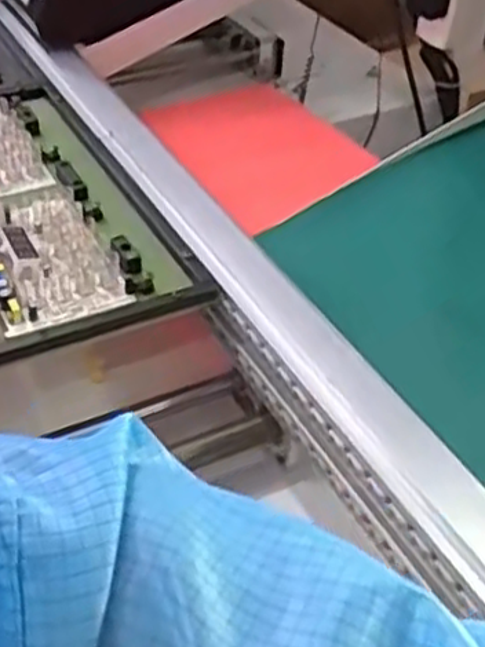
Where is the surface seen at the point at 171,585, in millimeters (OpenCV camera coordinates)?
(-18, 66, 224)

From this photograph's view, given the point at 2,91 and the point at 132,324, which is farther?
the point at 2,91

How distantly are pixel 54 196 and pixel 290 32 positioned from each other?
507 millimetres

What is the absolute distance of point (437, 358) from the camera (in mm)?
665

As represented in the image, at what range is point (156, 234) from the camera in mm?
624

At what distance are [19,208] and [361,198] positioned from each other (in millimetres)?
262

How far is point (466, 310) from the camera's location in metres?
0.656

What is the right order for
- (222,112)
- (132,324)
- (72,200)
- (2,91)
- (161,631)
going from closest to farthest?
1. (161,631)
2. (132,324)
3. (72,200)
4. (2,91)
5. (222,112)

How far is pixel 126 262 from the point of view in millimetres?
598

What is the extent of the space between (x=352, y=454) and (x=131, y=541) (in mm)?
288

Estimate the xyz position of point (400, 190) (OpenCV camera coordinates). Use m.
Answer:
(0.120, -0.102, 0.662)

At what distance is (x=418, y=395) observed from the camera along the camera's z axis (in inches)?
26.33

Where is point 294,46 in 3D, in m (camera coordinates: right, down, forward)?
(0.065, -0.349, 1.064)

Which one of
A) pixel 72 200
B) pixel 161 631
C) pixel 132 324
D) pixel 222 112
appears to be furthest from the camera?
pixel 222 112

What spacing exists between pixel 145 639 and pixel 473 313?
483 millimetres

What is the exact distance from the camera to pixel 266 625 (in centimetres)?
22.0

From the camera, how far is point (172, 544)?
23.1 centimetres

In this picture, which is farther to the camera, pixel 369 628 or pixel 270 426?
pixel 270 426

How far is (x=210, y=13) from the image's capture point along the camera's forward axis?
92.0 centimetres

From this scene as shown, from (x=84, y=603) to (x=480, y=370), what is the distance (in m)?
0.482

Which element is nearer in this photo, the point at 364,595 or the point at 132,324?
the point at 364,595

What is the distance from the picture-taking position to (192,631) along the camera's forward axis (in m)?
0.214

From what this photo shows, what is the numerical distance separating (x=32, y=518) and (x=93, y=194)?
1.522 ft
